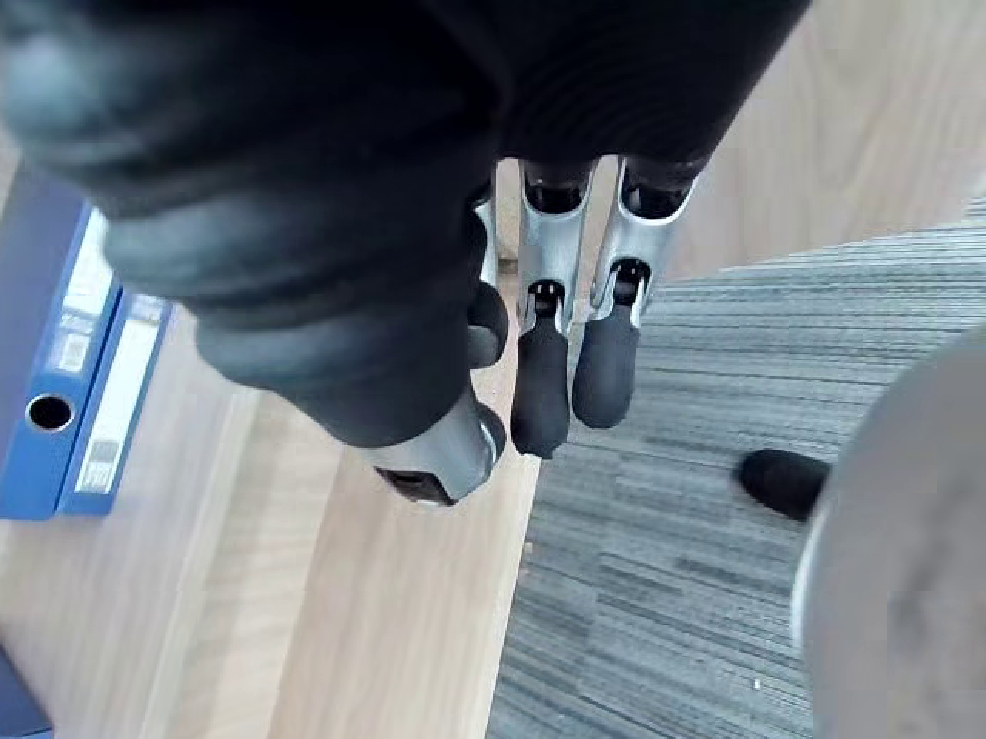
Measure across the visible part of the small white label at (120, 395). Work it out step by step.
Actual size ~ 14.1 cm
Edges: (92, 491), (143, 320)
Apparent size = sqrt((143 - 92)**2 + (491 - 320)**2) = 178 px
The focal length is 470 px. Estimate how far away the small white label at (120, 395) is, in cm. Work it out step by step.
Distance from the camera = focal length * actual size / apparent size = 470 * 14.1 / 178 = 37.2 cm
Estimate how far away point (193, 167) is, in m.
0.054
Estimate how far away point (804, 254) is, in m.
0.614
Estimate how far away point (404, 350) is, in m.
0.078
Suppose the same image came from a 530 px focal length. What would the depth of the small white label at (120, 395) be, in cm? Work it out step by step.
Distance from the camera = focal length * actual size / apparent size = 530 * 14.1 / 178 = 42.0 cm
